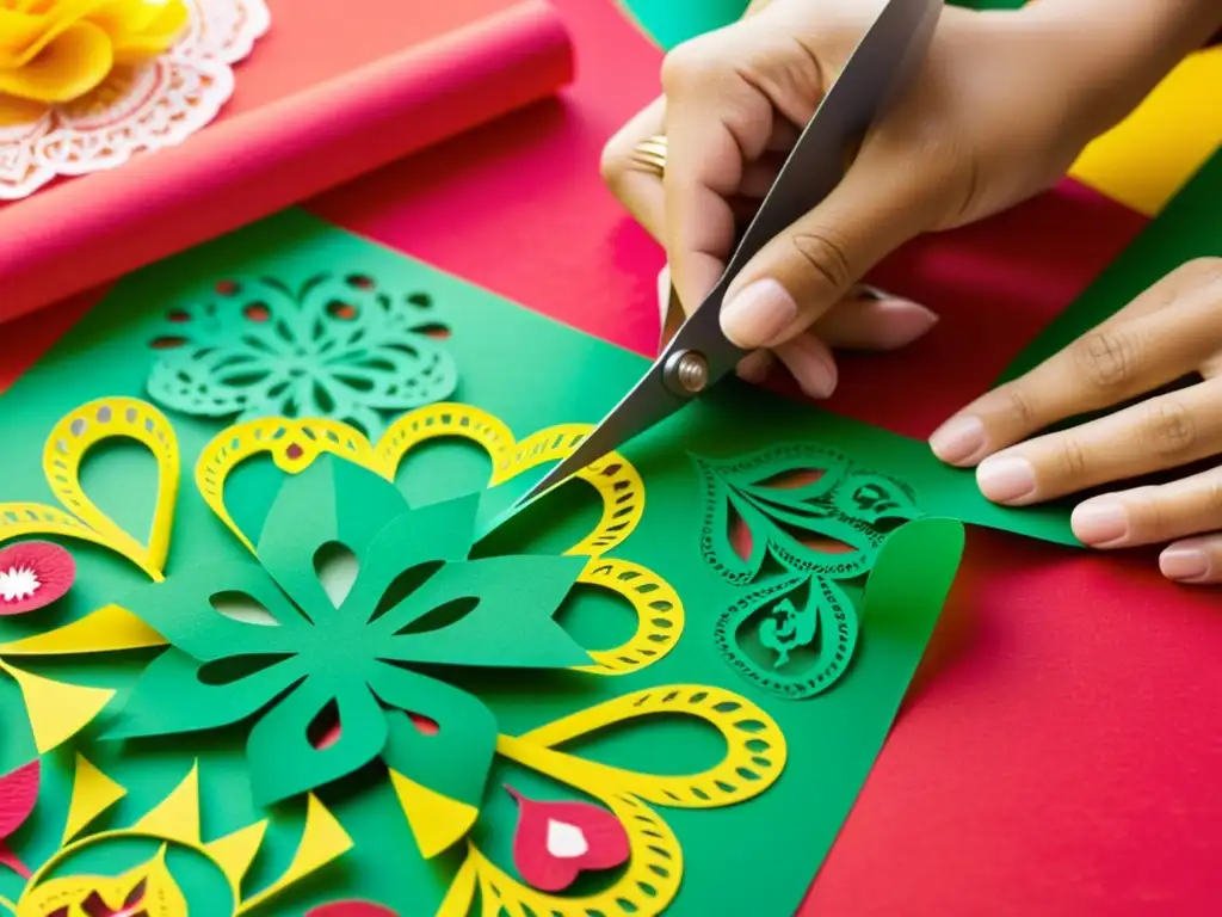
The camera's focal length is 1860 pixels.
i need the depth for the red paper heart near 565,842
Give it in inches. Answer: 18.8in
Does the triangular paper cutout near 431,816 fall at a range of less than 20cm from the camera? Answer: no
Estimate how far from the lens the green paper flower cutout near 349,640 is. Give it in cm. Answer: 52.0cm
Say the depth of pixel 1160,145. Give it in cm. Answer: 70.0cm
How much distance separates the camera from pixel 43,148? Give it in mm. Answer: 664mm
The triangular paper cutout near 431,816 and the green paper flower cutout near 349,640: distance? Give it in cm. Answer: 6.4cm
